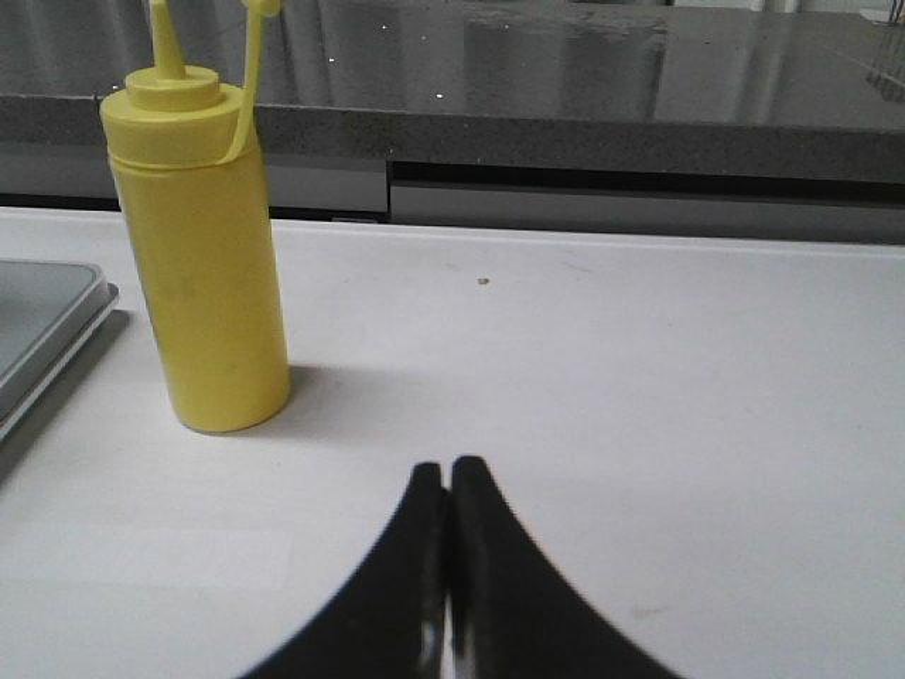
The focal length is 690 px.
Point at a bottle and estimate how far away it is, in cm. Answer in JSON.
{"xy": [187, 166], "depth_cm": 28.3}
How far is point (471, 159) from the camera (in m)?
0.542
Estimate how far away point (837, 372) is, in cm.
41.8
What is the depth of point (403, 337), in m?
0.444
